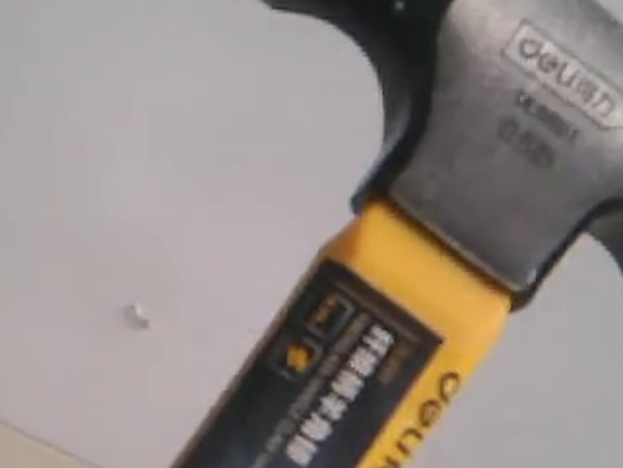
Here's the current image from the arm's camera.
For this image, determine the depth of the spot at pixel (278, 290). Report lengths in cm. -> 58.4
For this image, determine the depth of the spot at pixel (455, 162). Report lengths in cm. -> 11.6
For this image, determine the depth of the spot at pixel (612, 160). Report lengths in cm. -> 11.7
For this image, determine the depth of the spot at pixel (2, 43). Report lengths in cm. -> 60.1
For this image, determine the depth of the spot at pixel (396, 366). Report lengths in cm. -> 11.0
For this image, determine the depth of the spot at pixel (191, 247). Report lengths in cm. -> 59.6
